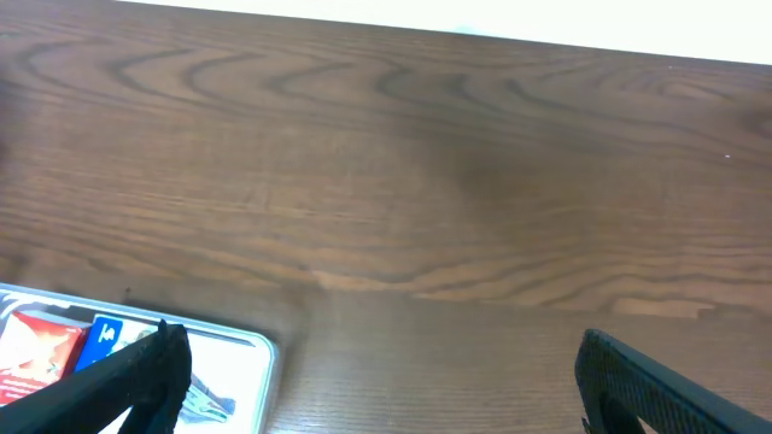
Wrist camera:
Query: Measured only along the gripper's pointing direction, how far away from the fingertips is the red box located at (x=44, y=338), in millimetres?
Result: Around 199mm.
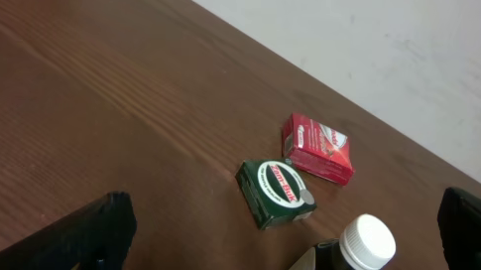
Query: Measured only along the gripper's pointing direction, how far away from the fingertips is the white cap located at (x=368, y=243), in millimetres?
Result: Around 62mm.
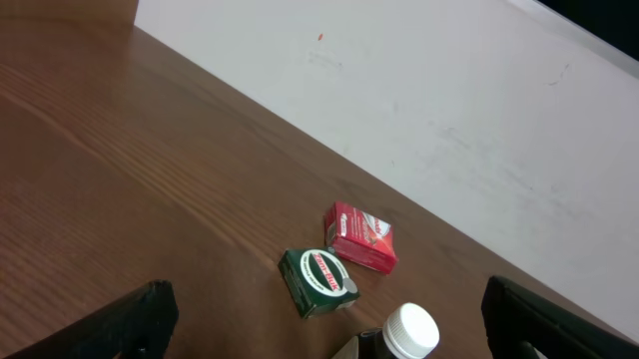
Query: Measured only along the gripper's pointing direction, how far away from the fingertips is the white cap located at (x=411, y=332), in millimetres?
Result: Around 62mm.
